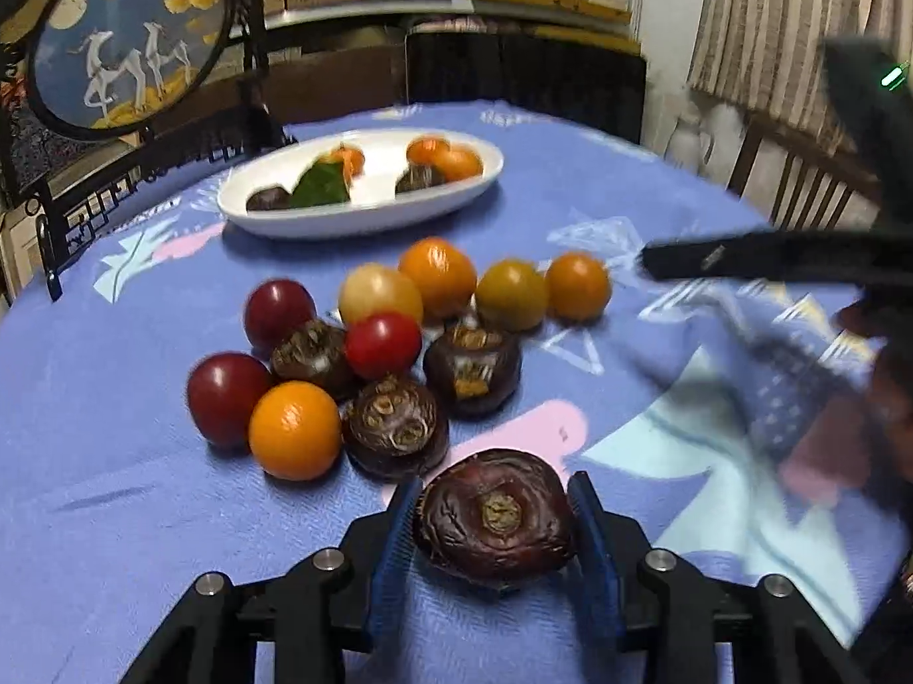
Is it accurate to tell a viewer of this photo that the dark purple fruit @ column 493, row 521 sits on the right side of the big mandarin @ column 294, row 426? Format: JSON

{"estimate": "yes"}

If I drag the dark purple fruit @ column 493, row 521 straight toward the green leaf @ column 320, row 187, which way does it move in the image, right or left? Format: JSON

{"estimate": "left"}

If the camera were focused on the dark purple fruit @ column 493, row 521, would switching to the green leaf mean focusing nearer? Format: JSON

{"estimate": "no"}

